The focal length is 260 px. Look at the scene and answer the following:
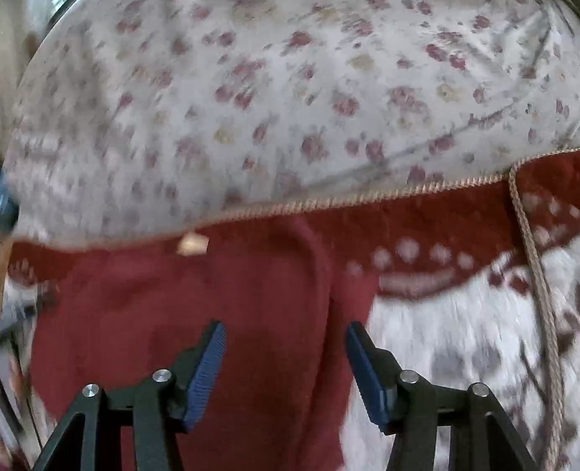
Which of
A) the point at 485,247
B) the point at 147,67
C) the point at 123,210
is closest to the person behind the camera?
the point at 485,247

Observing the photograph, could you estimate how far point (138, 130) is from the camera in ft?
0.972

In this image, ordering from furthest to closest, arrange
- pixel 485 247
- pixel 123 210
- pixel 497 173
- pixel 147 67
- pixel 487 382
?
pixel 123 210, pixel 147 67, pixel 497 173, pixel 485 247, pixel 487 382

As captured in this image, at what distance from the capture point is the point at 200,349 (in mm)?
89

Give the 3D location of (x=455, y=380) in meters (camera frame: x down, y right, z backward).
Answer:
(0.094, 0.113, -0.126)

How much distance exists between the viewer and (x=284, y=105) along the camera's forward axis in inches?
10.10

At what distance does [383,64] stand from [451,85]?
7.9cm

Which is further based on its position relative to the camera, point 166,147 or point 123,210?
point 123,210

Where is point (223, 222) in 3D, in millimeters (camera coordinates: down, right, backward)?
(-17, -84, -319)

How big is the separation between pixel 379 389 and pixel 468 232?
0.217 m

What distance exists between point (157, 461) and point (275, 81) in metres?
0.314

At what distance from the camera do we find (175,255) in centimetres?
27.8

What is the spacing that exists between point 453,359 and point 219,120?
0.327 metres

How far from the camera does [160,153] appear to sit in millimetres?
302

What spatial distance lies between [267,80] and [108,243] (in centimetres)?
39.8

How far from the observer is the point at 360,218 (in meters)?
0.269

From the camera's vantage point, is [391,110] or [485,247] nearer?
[485,247]

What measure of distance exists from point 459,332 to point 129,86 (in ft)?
1.563

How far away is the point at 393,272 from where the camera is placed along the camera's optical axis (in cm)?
20.7

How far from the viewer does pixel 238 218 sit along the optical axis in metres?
0.316

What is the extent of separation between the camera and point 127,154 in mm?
312

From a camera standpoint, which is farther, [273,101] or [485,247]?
[273,101]

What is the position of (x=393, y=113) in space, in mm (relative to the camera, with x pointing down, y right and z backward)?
(-129, 108, -233)
